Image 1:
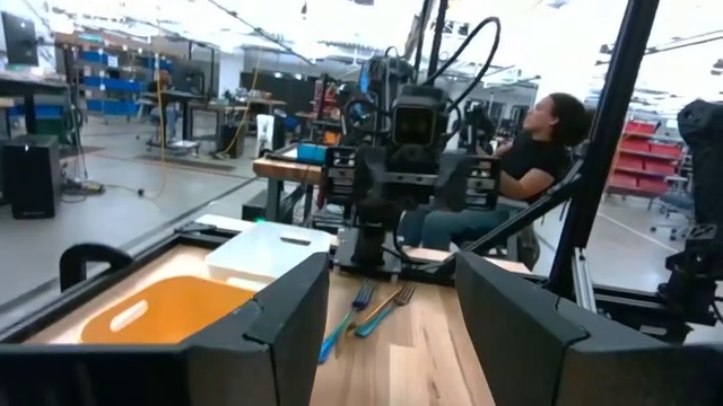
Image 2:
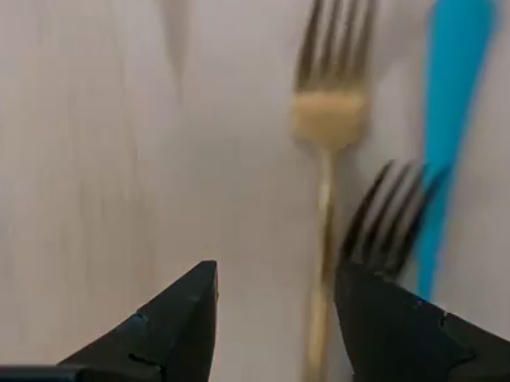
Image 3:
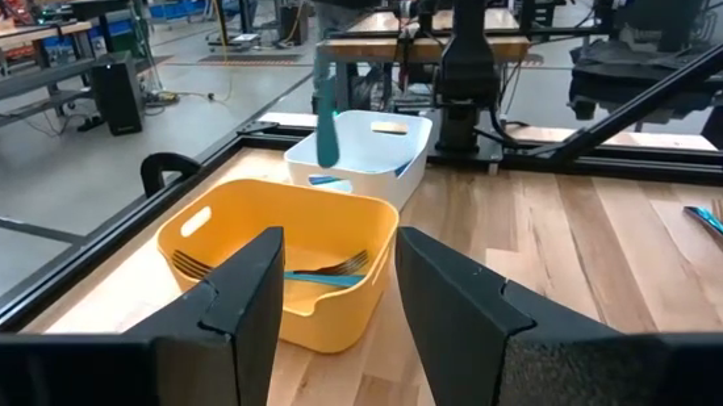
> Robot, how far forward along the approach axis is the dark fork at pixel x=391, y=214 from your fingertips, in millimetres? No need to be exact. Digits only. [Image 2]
38
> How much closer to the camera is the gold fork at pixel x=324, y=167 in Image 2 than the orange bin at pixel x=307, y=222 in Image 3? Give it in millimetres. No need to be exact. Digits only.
315
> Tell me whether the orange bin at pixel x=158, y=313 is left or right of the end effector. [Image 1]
left
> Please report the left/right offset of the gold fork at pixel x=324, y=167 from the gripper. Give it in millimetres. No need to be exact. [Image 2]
right by 17
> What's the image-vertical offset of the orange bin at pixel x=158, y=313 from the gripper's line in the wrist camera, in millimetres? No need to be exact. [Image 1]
down by 200
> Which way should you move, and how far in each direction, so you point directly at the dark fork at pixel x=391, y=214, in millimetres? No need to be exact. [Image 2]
right by 41 and up by 4
